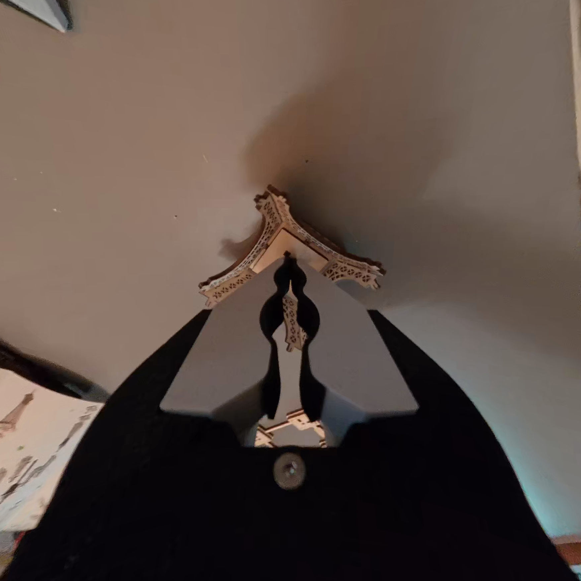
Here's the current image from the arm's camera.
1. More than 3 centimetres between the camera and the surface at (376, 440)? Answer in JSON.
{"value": true}
